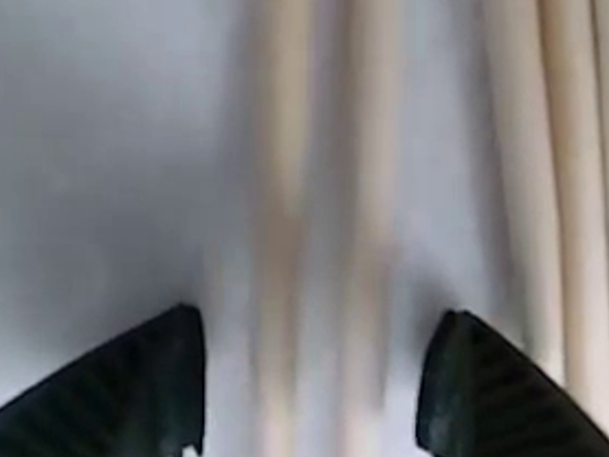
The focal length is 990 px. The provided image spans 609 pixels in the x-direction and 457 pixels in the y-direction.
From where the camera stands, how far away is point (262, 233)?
0.430ft

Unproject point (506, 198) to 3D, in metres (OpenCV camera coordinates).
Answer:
(0.027, -0.004, 0.136)

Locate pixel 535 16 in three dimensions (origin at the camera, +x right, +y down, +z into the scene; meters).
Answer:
(0.029, -0.027, 0.126)

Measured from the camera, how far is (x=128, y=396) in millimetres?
110

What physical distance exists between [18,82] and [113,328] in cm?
3.5

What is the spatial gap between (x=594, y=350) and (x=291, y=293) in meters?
0.04

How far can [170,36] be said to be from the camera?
121mm

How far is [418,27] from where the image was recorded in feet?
0.41

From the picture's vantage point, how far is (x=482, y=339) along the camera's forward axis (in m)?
0.12

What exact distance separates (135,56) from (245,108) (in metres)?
0.02

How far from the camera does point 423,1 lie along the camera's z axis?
12.5 cm

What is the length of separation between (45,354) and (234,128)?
0.129 ft

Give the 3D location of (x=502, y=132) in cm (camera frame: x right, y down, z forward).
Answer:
(2.6, -1.3, 13.1)

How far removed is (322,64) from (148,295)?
0.125ft

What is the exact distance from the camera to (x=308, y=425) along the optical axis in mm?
142

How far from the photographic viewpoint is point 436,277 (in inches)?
5.44

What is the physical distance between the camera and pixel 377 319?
0.451 ft
